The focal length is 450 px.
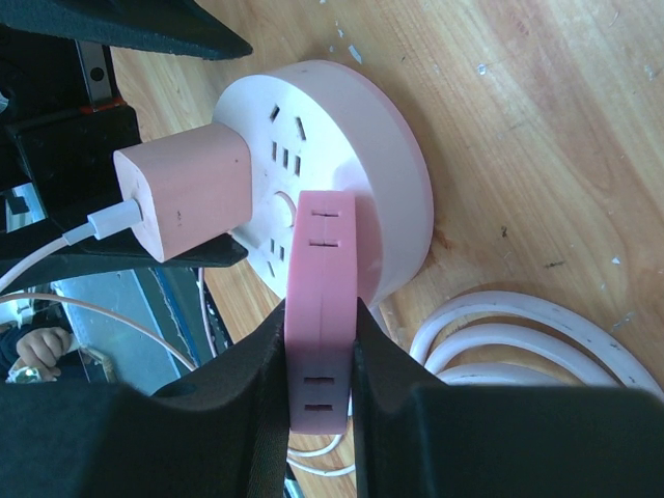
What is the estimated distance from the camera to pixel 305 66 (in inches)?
6.22

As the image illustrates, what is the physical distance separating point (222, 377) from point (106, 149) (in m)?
0.16

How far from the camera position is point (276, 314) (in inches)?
4.82

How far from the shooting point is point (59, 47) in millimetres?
180

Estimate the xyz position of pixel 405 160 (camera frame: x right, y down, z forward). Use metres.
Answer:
(0.024, -0.029, 0.145)

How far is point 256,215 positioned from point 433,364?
9.3 centimetres

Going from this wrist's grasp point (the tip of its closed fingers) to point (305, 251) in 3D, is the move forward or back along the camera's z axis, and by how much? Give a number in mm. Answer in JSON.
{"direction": "back", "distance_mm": 34}

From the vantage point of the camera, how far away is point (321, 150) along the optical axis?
0.15 m

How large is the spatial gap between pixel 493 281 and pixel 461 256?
0.047 ft

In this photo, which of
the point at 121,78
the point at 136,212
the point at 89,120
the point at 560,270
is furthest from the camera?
the point at 121,78

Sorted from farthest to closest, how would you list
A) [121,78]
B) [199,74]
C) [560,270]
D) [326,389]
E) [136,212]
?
1. [121,78]
2. [199,74]
3. [136,212]
4. [560,270]
5. [326,389]

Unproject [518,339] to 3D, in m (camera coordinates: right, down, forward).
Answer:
(0.063, 0.031, 0.150)

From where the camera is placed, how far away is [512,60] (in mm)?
129

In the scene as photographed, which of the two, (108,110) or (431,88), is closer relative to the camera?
(431,88)

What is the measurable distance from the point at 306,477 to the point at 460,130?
9.99 inches

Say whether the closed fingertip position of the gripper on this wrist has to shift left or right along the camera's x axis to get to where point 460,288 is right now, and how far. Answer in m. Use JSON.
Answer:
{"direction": "right", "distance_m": 0.050}

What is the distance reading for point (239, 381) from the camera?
0.08m

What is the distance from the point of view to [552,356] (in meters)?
0.14

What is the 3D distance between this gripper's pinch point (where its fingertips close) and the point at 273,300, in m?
0.12

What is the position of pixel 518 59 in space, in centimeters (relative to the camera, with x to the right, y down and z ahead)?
(5.4, -5.5, 12.8)

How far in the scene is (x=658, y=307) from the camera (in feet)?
0.39

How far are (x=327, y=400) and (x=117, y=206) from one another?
10.5cm

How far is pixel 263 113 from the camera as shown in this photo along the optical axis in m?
0.16

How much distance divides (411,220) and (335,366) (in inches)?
2.46

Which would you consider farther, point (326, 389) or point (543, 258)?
point (543, 258)

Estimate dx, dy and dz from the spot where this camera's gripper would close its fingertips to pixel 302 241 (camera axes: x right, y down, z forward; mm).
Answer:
(-5, -21, -31)

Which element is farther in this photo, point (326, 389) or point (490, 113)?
point (490, 113)
